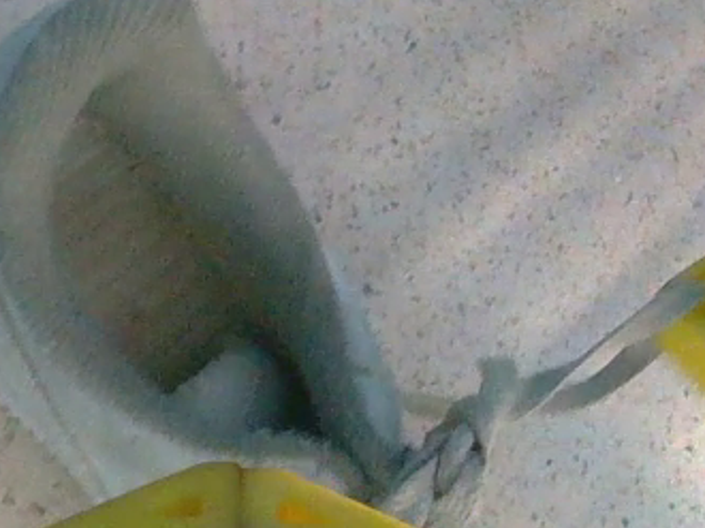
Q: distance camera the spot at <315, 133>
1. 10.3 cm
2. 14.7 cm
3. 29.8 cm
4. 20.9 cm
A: 3. 29.8 cm
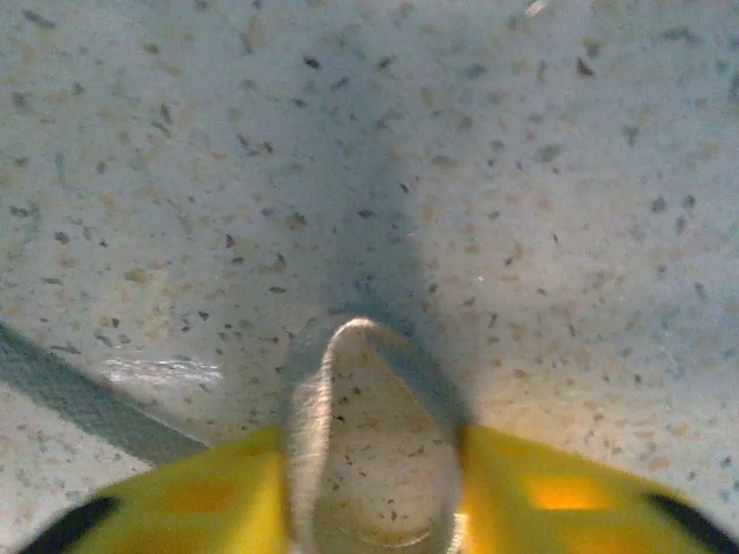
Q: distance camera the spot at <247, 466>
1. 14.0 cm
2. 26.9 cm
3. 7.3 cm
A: 3. 7.3 cm
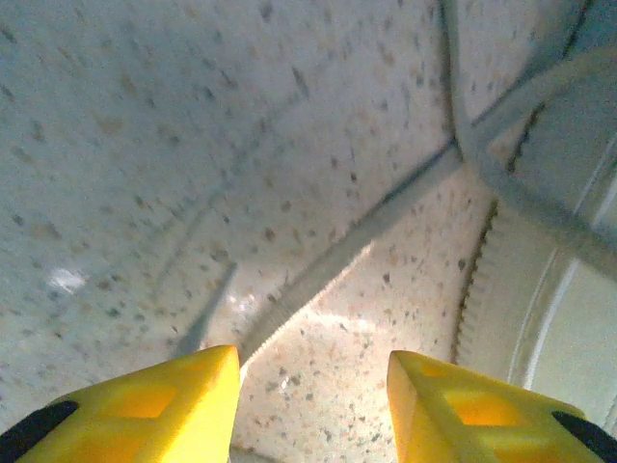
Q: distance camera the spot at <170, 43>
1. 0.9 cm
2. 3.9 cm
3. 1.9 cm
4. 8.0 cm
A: 4. 8.0 cm
